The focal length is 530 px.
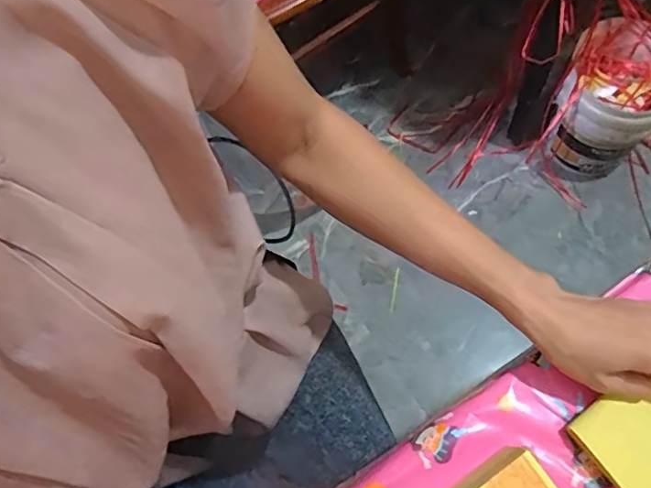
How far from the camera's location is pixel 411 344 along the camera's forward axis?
116.0cm

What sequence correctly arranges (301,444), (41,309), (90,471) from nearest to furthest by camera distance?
(41,309), (90,471), (301,444)

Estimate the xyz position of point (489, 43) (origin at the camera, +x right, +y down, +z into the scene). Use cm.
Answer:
(44.8, -53.5, 141.7)

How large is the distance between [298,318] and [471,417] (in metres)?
0.211

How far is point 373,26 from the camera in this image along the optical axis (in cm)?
134.6

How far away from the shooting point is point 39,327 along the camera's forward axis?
0.233 meters

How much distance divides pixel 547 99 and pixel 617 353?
3.230 ft

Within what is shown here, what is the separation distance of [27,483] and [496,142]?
122.8 centimetres

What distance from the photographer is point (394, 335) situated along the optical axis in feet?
3.864

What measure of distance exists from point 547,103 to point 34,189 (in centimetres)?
119.6

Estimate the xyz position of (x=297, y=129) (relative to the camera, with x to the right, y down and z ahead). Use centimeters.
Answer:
(-1.5, -7.5, 36.8)

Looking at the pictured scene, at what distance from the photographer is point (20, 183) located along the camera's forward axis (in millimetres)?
206

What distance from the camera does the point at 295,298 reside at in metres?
0.530

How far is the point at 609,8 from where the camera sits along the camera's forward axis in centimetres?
102.7

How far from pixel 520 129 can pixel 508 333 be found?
507 mm

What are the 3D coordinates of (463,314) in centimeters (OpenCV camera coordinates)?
(31.5, 15.9, 114.8)

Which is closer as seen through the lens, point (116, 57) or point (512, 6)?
point (116, 57)

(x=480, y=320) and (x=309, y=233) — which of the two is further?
(x=309, y=233)

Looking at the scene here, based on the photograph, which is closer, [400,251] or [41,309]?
[41,309]

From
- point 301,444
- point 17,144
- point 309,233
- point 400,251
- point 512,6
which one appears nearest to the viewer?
point 17,144

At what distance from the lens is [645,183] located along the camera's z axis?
1.213m

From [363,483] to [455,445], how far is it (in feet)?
0.248

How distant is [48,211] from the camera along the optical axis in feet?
0.700
